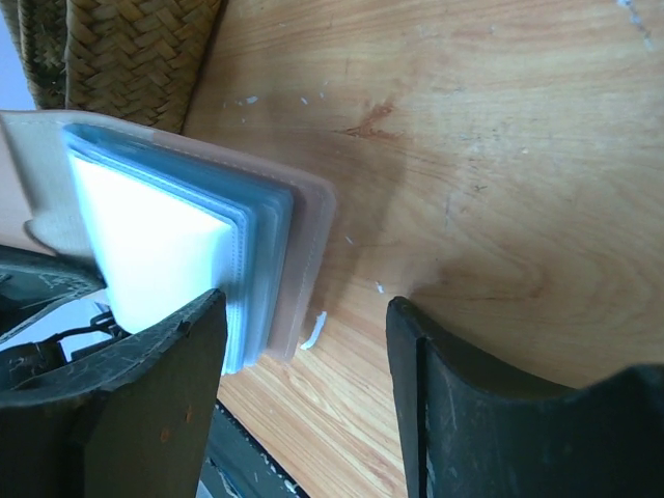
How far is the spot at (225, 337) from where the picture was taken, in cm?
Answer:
roughly 14.3 centimeters
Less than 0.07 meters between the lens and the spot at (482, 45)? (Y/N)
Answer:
N
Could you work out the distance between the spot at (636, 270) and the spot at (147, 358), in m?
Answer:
roughly 0.102 meters
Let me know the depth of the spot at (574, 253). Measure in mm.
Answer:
roughly 104 millimeters
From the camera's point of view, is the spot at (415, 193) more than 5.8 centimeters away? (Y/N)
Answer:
Y
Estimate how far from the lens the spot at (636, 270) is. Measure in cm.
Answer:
roughly 9.4 centimeters
